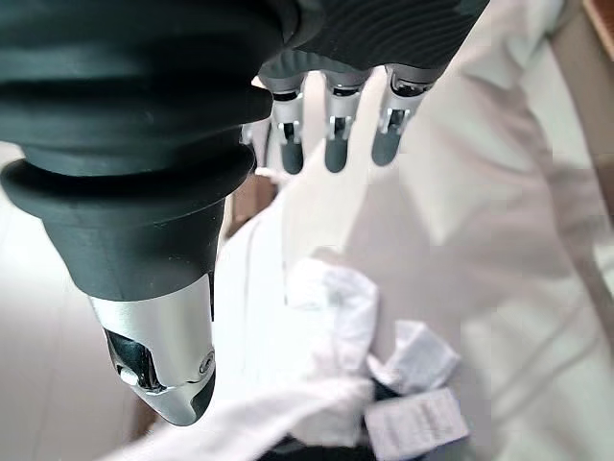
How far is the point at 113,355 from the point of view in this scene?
0.075 m

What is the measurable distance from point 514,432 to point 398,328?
0.503 feet

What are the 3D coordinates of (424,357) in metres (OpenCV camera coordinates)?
(0.158, 0.139, 0.371)

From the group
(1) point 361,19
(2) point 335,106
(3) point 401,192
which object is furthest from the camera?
(3) point 401,192

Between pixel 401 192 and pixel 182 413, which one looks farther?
pixel 401 192

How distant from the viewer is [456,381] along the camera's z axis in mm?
356

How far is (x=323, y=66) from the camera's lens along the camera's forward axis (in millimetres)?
99

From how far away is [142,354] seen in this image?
0.072 meters

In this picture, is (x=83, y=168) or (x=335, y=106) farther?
(x=335, y=106)

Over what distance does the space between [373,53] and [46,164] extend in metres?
0.084

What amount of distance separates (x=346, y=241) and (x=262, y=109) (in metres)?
0.468

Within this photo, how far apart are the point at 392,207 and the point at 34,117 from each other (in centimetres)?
45.6

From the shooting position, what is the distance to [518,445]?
1.052 feet

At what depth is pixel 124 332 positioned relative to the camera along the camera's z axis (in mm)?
69

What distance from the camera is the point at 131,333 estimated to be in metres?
0.069

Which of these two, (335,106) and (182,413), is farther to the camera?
(335,106)

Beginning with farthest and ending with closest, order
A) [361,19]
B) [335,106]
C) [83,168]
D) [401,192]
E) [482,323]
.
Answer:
[401,192] > [482,323] > [335,106] > [361,19] > [83,168]

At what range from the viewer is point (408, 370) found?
1.243ft

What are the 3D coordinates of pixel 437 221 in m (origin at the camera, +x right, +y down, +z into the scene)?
(0.193, -0.030, 0.412)

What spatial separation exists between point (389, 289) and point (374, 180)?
0.593ft

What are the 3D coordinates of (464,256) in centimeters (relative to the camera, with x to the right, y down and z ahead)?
(21.4, 1.7, 38.5)

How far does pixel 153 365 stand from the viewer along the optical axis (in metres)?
0.074

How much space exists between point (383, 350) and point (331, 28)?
1.367 ft
